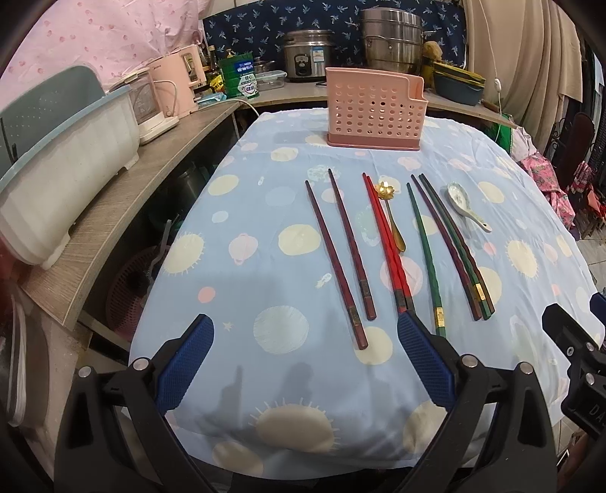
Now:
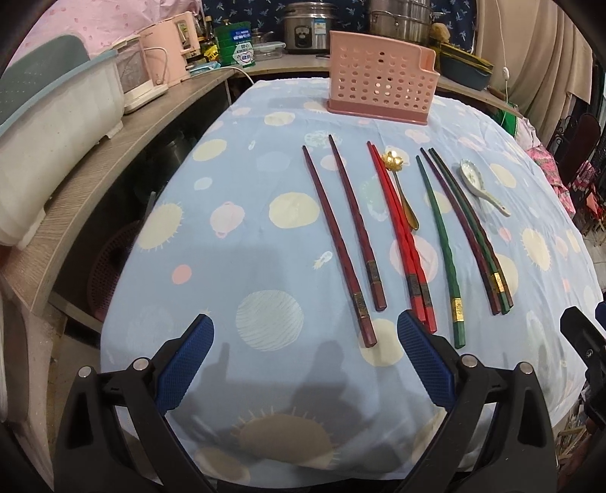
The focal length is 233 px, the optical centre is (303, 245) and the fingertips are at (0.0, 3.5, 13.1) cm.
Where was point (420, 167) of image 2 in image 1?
[410, 193]
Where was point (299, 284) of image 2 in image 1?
[305, 301]
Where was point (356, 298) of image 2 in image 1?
[351, 310]
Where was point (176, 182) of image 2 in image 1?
[195, 214]
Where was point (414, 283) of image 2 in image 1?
[400, 297]
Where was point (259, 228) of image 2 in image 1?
[270, 255]
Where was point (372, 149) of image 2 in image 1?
[366, 180]
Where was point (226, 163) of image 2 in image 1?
[239, 198]
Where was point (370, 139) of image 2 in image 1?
[365, 171]
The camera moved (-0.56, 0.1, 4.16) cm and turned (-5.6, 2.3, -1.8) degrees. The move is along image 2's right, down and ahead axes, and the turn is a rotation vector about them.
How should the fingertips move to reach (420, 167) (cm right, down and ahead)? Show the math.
In image 1: (410, 193)
Lens distortion: too large to triangulate
Estimated depth ≈ 25.3 cm
Right of the camera ≈ 14.6 cm
Down from the camera ≈ -9.8 cm
Offset = (right, down, depth) - fingertips = (14.6, -9.8, 25.3) - (0.0, 3.5, 13.1) = (14.6, -13.3, 12.2) cm
Between the fingers? no
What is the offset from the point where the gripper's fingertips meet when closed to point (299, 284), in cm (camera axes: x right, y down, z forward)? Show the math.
In image 1: (305, 301)
Lens distortion: small
Corrected for the turn = (305, 301) rotated by (5.6, -2.3, 1.8) degrees = (294, 277)
Parallax in y = 277 - 284 = -7 px, too small to triangulate
Estimated depth ≈ 17.3 cm
Right of the camera = (x - centre x) × depth / focal length = (299 - 303) × 17.3 / 233 = -0.3 cm
Down from the camera = (y - centre y) × depth / focal length = (284 - 245) × 17.3 / 233 = 2.9 cm
Offset = (right, down, depth) - fingertips = (-0.3, 2.9, 17.3) - (0.0, 3.5, 13.1) = (-0.3, -0.6, 4.2) cm
Between the fingers? no
